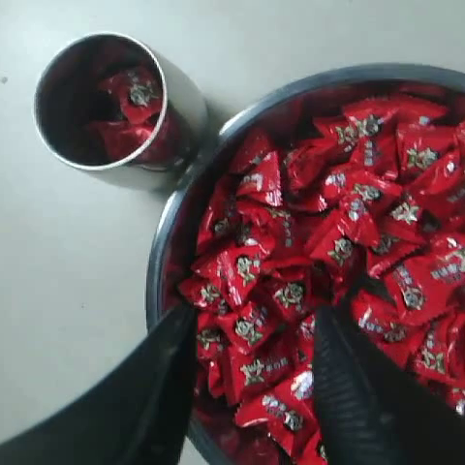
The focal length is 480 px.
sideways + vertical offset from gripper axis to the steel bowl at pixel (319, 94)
It's 3.3 centimeters right and 4.3 centimeters up in the gripper's frame.
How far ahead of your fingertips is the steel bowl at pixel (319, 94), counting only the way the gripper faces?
Roughly 14.8 centimeters ahead of the tips.
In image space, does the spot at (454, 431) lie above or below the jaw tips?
The spot at (454, 431) appears below the jaw tips in the image.
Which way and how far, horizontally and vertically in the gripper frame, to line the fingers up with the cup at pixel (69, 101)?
The alignment correction needed for the cup at pixel (69, 101) in the gripper's frame is 9.4 centimeters left and 3.9 centimeters up.
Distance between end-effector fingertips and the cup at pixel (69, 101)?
About 17.9 centimeters straight-line.
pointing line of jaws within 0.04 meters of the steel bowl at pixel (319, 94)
no
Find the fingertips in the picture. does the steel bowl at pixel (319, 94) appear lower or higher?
In the picture, the steel bowl at pixel (319, 94) appears higher than the fingertips.
